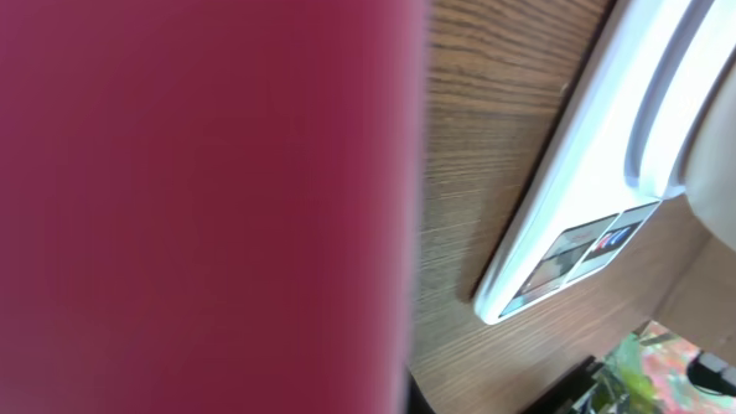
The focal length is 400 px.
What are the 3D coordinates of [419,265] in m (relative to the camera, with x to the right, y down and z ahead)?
(0.019, 0.022, 0.153)

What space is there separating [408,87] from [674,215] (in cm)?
46.2

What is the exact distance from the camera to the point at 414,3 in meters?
0.09

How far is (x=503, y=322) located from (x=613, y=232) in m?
0.08

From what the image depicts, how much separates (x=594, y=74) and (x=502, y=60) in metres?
0.05

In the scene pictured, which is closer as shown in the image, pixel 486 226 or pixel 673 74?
pixel 673 74

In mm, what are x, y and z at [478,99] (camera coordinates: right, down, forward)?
(34, -33, 124)

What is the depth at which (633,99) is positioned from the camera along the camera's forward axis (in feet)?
0.47

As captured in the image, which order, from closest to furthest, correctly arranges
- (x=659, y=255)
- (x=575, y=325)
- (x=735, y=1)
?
(x=735, y=1)
(x=575, y=325)
(x=659, y=255)

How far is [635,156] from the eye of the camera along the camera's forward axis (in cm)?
16.2

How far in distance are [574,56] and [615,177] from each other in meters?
0.06

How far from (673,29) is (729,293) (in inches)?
35.51

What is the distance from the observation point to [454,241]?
0.524 feet

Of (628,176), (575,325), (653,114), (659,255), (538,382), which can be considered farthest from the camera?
(659,255)

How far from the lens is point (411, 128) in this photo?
110 mm

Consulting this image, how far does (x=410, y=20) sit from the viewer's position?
3.61 inches

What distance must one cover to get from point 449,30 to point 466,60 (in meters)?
0.01

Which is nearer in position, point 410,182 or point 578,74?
point 410,182

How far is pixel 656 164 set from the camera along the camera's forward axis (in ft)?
0.51

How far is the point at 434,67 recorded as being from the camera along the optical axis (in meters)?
0.11

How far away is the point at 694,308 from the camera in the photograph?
0.81 metres

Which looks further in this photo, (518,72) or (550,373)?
(550,373)

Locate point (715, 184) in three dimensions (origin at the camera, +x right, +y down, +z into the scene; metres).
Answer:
(0.124, -0.008, 0.144)
